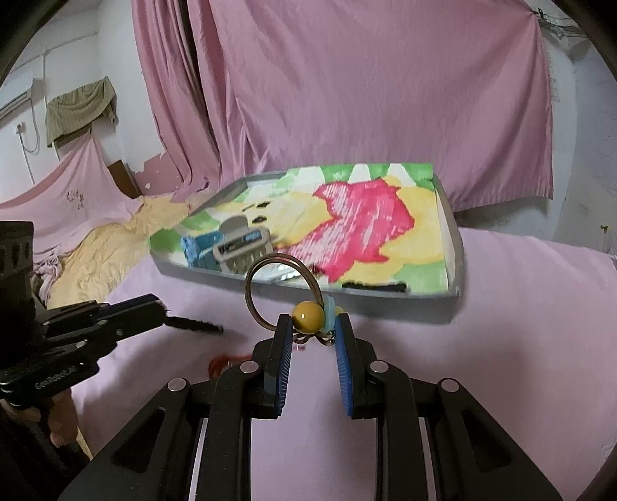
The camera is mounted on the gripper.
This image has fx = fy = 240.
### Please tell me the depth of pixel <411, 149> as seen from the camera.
81.6 cm, roughly.

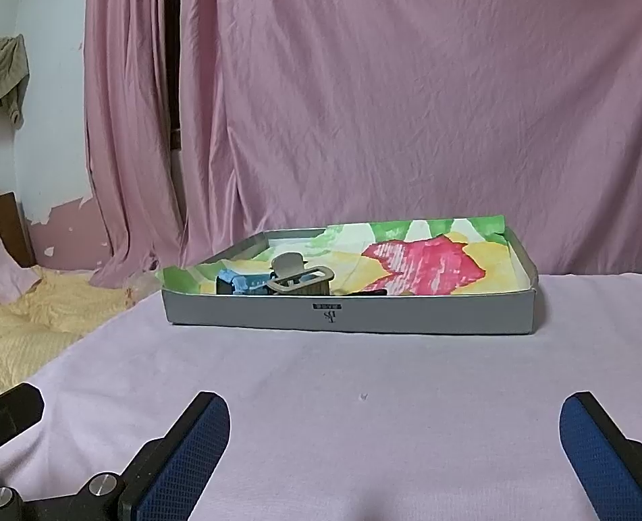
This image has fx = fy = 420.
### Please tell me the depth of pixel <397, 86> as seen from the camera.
108.5 cm, roughly.

